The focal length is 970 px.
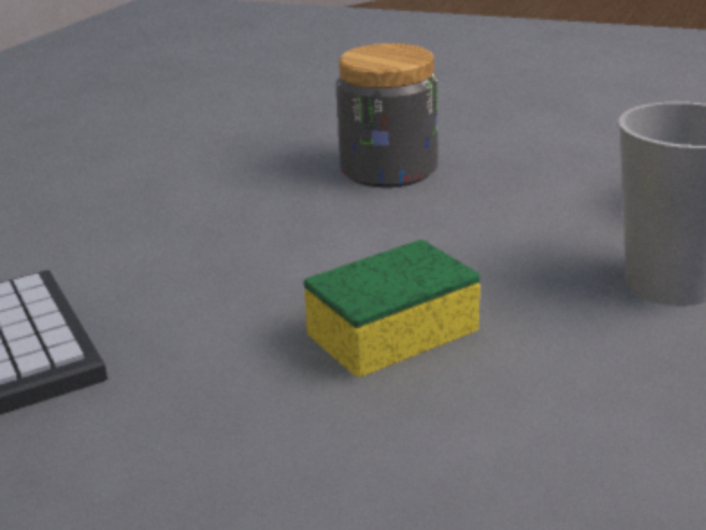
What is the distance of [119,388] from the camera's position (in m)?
0.542

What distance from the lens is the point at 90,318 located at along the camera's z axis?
0.609 meters

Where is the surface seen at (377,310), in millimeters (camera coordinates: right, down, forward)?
(13, 25, 532)

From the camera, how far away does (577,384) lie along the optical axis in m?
0.535

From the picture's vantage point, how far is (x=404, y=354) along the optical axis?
555 mm

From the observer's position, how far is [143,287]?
0.642 meters

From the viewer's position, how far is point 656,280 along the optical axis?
597mm

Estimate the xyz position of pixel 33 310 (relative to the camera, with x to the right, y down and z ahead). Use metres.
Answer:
(-0.196, 0.028, 0.586)

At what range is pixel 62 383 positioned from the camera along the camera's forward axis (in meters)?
0.533

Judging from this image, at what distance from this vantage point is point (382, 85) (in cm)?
72.6

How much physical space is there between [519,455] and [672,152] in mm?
191

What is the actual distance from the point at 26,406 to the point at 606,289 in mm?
355

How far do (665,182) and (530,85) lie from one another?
43.7 centimetres

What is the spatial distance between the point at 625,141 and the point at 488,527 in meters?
0.246
